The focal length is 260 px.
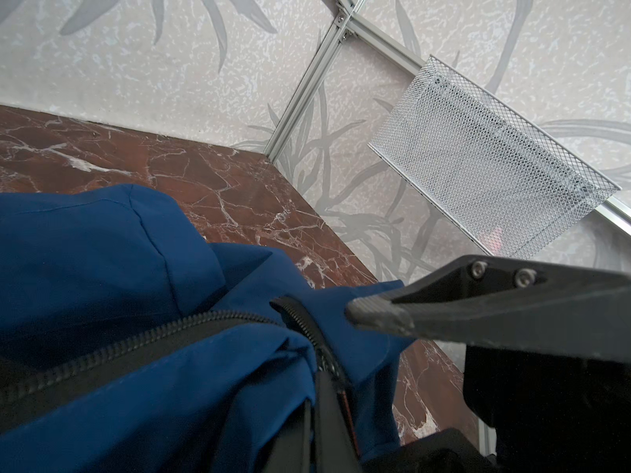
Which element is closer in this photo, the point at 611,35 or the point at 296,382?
the point at 296,382

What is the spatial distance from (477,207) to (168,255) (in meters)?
0.561

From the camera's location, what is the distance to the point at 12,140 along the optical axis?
0.295 metres

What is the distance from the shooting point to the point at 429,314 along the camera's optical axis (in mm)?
79

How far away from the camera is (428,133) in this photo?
1.850ft

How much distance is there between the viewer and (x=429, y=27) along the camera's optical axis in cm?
56.7

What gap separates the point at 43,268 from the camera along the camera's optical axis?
0.153m

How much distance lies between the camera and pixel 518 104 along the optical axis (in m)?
0.514

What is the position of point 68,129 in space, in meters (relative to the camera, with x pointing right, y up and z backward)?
(-0.335, 0.136, -0.356)

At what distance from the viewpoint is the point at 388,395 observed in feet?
0.463

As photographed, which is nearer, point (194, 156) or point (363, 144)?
point (194, 156)

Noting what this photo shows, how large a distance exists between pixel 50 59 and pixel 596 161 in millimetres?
863

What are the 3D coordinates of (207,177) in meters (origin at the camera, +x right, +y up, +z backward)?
(-0.196, 0.101, -0.481)

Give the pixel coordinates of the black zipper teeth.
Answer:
(140, 343)

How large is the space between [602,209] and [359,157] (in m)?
0.461

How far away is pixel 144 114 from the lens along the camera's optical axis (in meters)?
0.480

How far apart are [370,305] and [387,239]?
1.972 ft
